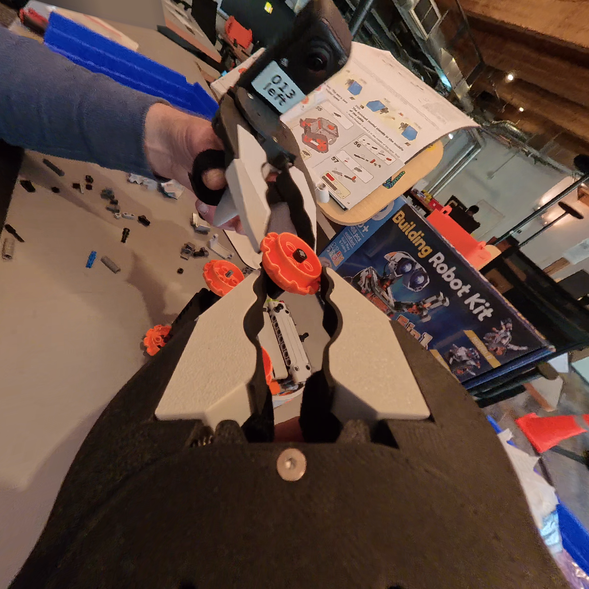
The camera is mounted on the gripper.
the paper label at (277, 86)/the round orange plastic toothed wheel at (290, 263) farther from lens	paper label
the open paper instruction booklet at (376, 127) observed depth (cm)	41.2
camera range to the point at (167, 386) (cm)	6.9
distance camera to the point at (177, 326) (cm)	24.0
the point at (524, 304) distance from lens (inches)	40.3
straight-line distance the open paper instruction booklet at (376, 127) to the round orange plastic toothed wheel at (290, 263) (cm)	41.7
